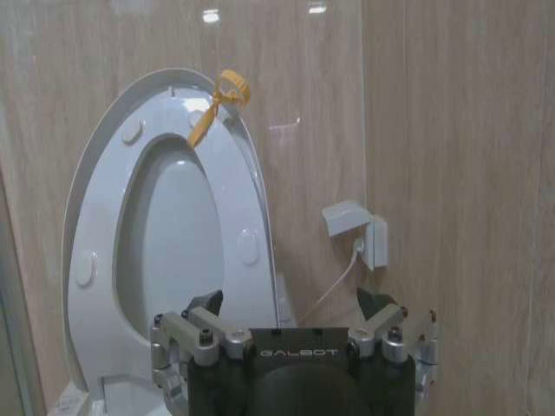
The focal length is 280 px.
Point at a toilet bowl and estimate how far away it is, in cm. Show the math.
Position in the image: (166, 227)
Edges: (63, 252), (270, 231)
Apparent size = √((270 − 63)² + (252 − 231)²) = 208 px
True size ≈ 39.6 cm
Distance = focal length × true size / apparent size = 280 × 39.6 / 208 = 53.3 cm
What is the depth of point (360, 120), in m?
0.794
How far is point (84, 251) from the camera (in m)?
0.511
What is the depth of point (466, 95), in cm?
39.3
